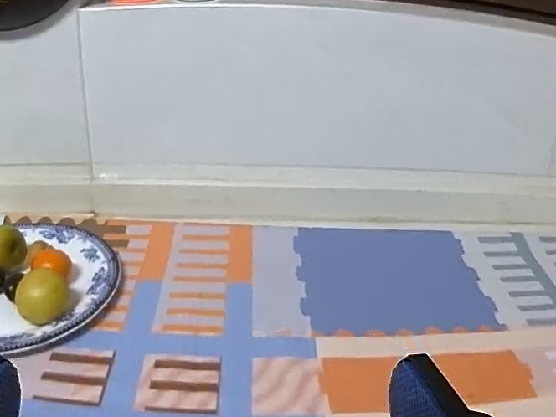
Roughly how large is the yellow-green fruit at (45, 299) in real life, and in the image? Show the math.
True span ~ 4.5 cm
Endpoints: (23, 277), (61, 315)
Apparent span = sqrt((61 - 23)**2 + (315 - 277)**2) = 54 px
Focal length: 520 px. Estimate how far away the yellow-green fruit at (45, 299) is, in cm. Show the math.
Depth = focal length * true span / apparent span = 520 * 4.5 / 54 = 43.3 cm
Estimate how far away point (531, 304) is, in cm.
43.8
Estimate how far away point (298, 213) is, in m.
0.598
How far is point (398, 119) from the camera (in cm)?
55.2
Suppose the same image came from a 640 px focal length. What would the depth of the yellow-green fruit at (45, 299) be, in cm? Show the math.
Depth = focal length * true span / apparent span = 640 * 4.5 / 54 = 53.3 cm
